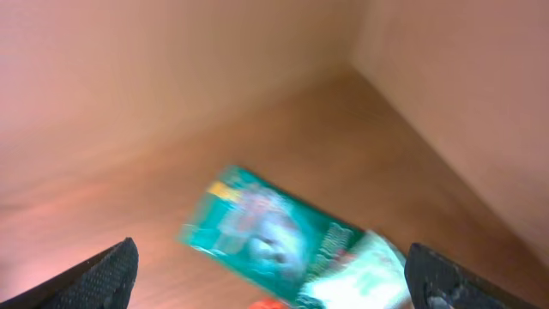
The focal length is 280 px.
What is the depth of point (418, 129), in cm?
50.3
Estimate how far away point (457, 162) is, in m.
0.455
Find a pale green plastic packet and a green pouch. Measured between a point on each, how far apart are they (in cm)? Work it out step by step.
Pale green plastic packet: pixel (364, 283), depth ≈ 34.2 cm
Green pouch: pixel (273, 239), depth ≈ 39.6 cm
Gap across the image ≈ 12.0 cm
Depth gap = 39.6 - 34.2 = 5.4 cm
Total distance = sqrt(gap across the image^2 + depth gap^2) = sqrt(12.0^2 + 5.4^2) = 13.2 cm
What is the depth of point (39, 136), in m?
0.378
